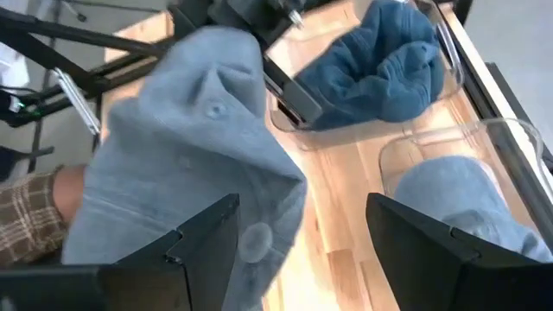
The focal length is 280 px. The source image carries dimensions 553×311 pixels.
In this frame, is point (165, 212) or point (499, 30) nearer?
point (165, 212)

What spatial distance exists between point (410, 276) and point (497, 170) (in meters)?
0.41

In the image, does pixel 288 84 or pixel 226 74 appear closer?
pixel 226 74

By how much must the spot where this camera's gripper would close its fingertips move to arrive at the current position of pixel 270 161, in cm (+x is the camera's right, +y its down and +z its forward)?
(-1.5, -1.6, 1.4)

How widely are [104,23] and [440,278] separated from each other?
9.416ft

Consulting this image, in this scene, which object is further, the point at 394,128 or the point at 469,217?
the point at 394,128

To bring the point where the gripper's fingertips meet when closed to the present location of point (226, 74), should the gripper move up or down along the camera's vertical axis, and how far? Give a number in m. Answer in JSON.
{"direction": "up", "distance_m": 0.060}

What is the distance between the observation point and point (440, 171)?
0.35 meters

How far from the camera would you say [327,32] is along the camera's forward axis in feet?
1.82

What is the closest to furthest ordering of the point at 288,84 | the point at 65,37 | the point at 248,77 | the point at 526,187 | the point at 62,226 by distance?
the point at 248,77
the point at 288,84
the point at 526,187
the point at 65,37
the point at 62,226

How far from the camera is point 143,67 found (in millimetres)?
674

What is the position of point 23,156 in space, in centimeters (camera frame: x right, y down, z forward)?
(-190.5, 0.3, 204.1)

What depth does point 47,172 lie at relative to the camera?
83.1 cm

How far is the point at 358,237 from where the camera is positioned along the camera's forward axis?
416 millimetres

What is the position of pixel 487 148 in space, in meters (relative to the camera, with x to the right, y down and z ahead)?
(0.300, -0.012, 0.403)

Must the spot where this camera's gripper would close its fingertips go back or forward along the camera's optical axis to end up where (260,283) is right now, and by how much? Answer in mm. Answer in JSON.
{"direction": "forward", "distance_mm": 36}

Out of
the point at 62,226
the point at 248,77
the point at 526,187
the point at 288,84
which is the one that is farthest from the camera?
the point at 62,226

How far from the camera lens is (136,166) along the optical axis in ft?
0.50

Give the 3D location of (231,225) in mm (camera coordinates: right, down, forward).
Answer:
(-16, 22, 90)

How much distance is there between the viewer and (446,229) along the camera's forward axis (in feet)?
0.24

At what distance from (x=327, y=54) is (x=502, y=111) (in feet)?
0.88

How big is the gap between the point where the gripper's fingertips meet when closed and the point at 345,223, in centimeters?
34.0

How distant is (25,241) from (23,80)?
2600 millimetres

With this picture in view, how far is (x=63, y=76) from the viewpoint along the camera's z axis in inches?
24.46

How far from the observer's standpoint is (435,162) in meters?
0.35

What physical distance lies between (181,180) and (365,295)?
0.34 meters

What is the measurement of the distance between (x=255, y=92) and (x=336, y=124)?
0.892ft
